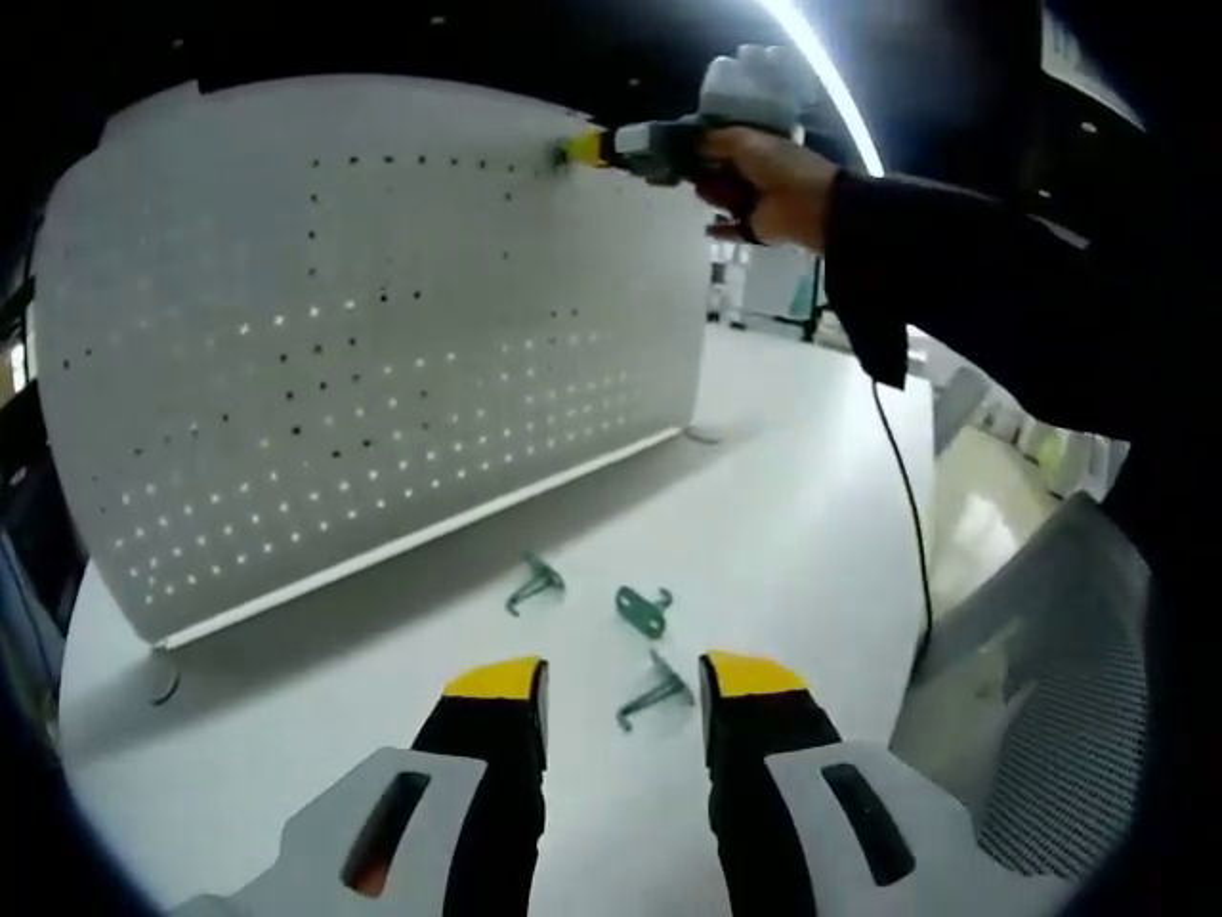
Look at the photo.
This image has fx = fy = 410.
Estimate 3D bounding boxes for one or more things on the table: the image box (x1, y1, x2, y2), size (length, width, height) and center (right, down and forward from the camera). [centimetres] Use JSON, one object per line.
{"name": "green plastic hook", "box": [615, 586, 674, 640], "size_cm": [4.3, 3.7, 2.2], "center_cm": [3.0, 10.2, 26.1]}

